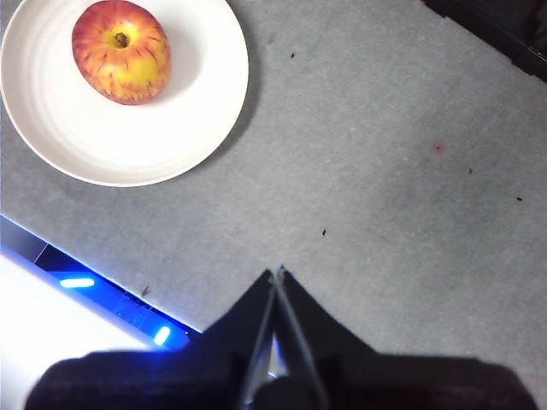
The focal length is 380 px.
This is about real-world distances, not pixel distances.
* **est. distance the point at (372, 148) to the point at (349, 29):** 11 cm
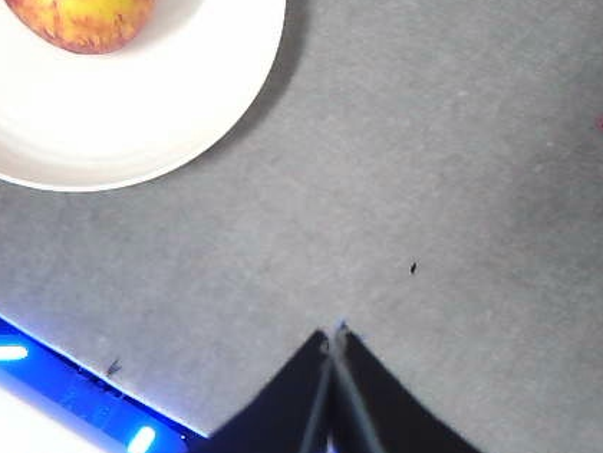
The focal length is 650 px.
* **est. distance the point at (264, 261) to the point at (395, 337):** 8 cm
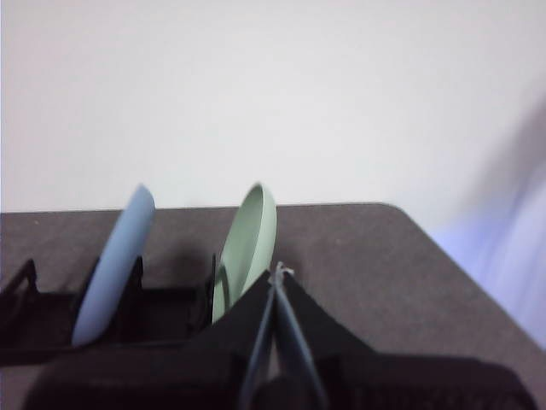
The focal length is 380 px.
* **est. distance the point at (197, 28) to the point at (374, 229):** 50 cm
